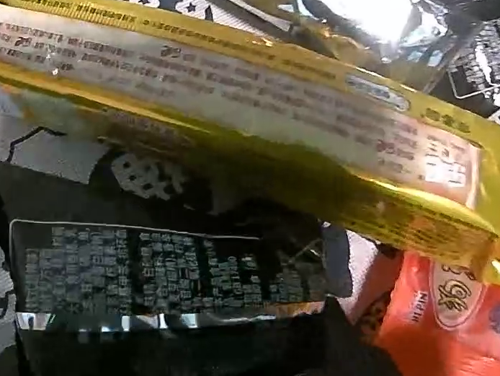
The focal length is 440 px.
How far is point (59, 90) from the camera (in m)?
0.10
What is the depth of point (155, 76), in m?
0.10
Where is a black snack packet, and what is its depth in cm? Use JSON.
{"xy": [173, 358], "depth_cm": 8.6}
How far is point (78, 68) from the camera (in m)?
0.10
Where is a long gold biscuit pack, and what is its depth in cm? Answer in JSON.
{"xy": [317, 133], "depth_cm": 9.7}
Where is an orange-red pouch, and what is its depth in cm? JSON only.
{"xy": [493, 348], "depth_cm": 10.0}
